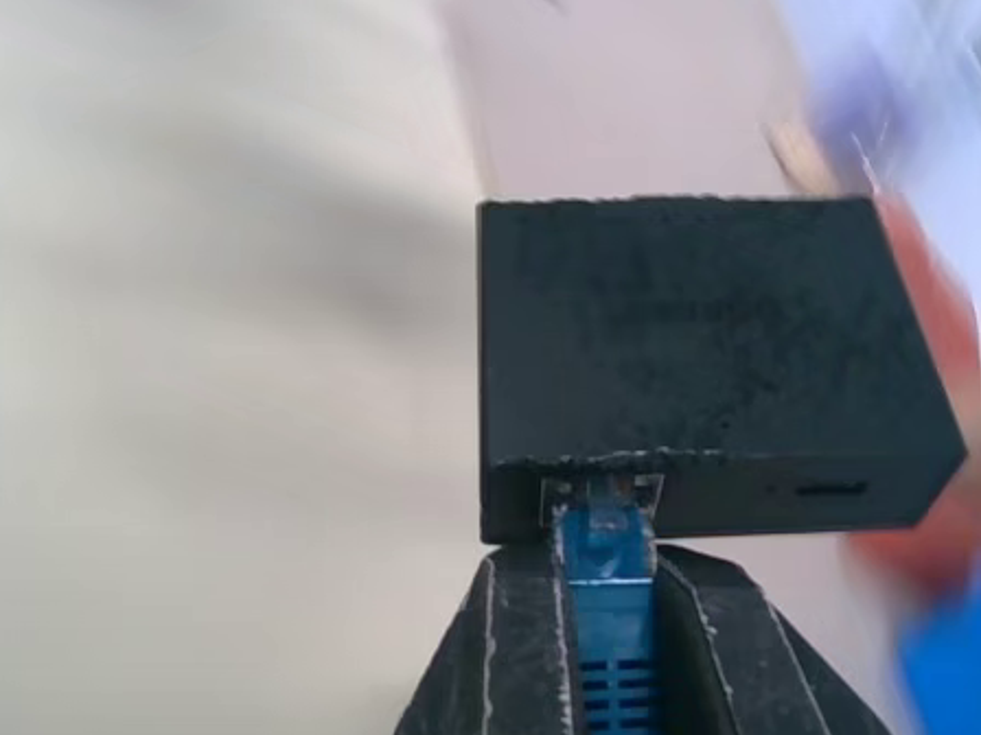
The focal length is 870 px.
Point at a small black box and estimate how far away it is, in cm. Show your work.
Pixel: (725, 346)
Edges: (479, 373), (930, 358)
Size in the image = √((930 − 479)² + (373 − 358)²) = 451 px
Actual size ≈ 5.1 cm
Depth = focal length × actual size / size in the image = 870 × 5.1 / 451 = 9.8 cm
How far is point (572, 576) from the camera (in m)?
0.092
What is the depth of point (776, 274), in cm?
10.4
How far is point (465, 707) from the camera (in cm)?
6.6
